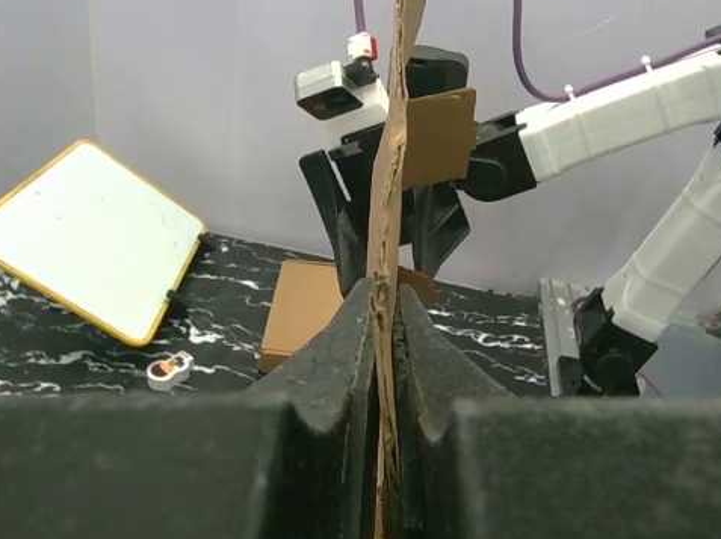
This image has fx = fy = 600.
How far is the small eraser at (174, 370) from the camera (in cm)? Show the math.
Physical size ≈ 4.6 cm
Endpoints: (149, 380), (193, 364)
Size in pixels = √((193 - 149)² + (380 - 364)²) = 47 px
Depth = focal length × physical size / size in pixels = 600 × 4.6 / 47 = 58.7 cm
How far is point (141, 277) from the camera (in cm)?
70.6
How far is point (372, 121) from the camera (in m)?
0.465
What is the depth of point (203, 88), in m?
0.886
